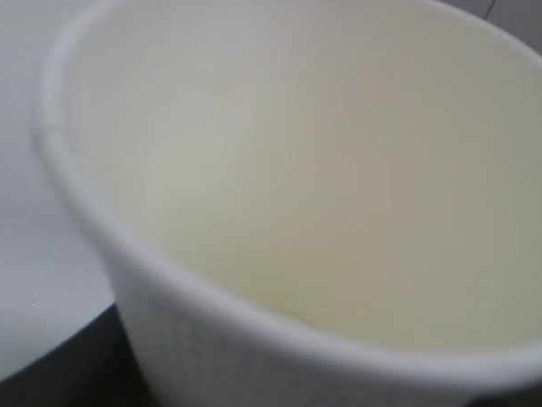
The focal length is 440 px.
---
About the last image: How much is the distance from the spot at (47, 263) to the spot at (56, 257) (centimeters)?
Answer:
0.5 cm or so.
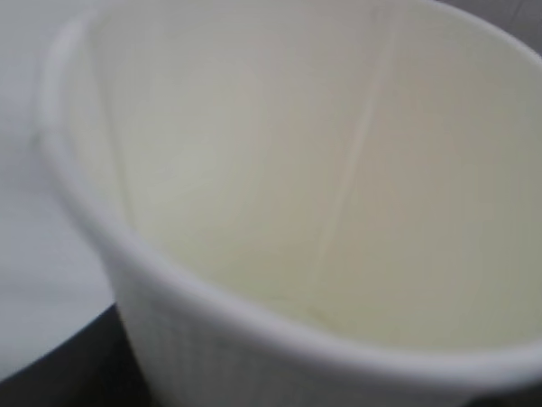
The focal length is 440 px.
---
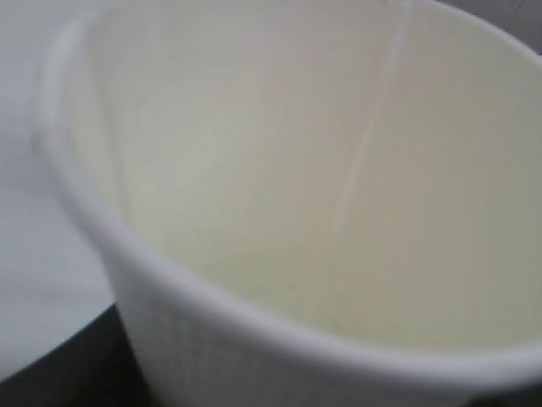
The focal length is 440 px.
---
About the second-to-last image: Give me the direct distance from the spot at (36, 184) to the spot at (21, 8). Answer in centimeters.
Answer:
Around 27.6 cm, point to point.
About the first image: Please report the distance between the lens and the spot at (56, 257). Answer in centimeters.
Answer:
It's 23.8 cm away.
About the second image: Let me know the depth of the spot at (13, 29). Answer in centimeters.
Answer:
Somewhere near 42.3 cm.
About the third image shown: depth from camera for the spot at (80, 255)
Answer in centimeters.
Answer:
Looks like 25.4 cm.
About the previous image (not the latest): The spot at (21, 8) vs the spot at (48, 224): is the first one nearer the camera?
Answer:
no
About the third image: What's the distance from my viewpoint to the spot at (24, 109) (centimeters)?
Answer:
It's roughly 33.9 cm from the lens.
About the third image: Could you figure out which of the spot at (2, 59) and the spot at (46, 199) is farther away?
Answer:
Farther: the spot at (2, 59)
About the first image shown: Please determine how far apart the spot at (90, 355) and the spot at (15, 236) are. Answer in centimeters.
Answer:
Just about 19.7 cm.
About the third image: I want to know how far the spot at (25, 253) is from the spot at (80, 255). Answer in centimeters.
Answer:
roughly 2.8 cm
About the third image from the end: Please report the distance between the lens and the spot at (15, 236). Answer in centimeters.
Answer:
That's 24.0 cm.
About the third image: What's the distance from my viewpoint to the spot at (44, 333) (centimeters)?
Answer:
Around 21.8 cm.
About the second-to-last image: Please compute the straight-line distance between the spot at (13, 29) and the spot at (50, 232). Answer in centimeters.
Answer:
Around 27.1 cm.
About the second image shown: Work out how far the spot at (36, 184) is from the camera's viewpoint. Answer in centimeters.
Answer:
That's 28.6 cm.
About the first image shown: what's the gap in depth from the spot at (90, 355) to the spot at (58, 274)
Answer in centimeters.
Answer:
I'd say 15.7 cm.
